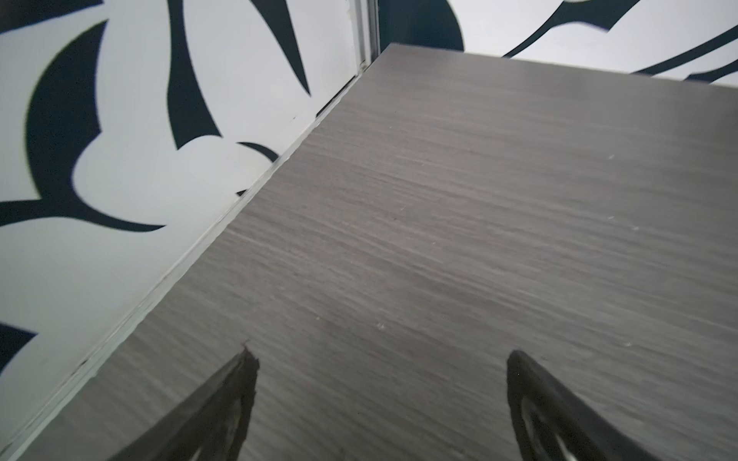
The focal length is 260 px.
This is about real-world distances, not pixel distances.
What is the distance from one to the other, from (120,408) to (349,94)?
31.9cm

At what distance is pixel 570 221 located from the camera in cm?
19.2

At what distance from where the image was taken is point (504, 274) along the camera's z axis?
0.170 metres

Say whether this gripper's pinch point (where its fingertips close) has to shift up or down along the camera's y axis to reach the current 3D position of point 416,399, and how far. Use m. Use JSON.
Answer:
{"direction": "down", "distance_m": 0.035}

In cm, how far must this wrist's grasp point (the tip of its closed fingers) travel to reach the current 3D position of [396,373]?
5.4

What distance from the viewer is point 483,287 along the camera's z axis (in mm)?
166

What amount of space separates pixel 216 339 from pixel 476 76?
37.3 centimetres

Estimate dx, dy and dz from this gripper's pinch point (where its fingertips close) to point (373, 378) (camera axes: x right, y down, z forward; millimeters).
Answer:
(-2, 29, 45)

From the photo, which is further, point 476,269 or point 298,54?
point 298,54

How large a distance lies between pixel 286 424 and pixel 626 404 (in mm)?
168

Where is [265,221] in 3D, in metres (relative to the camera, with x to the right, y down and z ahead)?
(-0.092, 0.001, 0.210)

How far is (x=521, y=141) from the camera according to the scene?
9.86 inches

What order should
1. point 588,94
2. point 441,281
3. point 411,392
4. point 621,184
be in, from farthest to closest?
1. point 588,94
2. point 621,184
3. point 441,281
4. point 411,392

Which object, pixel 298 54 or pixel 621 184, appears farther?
pixel 298 54

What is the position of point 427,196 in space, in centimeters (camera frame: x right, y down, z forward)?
(4.1, -1.9, 21.6)

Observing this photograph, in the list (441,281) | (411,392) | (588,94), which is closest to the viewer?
(411,392)

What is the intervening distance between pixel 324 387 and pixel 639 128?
0.349 metres

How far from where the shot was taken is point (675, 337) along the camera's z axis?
0.466 feet

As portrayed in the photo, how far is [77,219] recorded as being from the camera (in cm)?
18.1

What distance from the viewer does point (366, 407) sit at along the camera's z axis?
0.132 metres

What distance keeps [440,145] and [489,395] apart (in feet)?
0.648

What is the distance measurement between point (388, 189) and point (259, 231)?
0.110 meters

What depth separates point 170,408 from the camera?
13.6cm

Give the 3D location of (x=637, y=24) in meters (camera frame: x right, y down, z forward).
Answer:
(0.298, -0.212, 0.296)

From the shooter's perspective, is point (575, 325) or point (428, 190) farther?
point (428, 190)

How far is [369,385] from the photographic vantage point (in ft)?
0.451

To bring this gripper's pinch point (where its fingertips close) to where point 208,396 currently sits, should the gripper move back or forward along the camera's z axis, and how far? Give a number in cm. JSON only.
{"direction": "back", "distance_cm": 1.9}
